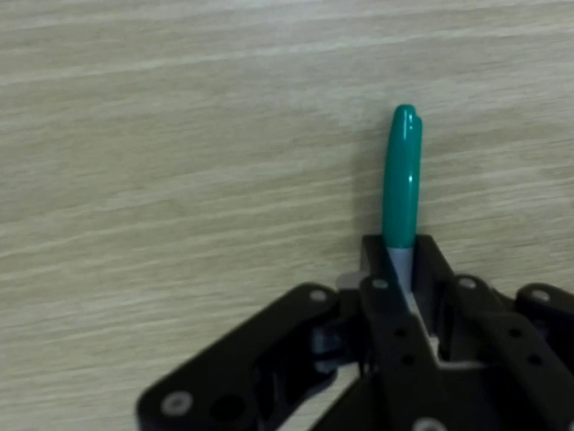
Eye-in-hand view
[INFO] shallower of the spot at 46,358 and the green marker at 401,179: The green marker at 401,179
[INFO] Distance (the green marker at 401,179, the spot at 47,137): 13.1 cm
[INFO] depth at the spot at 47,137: 16.9 cm
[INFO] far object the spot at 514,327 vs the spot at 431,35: The spot at 431,35
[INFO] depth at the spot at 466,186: 16.6 cm
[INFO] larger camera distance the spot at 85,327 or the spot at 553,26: The spot at 85,327
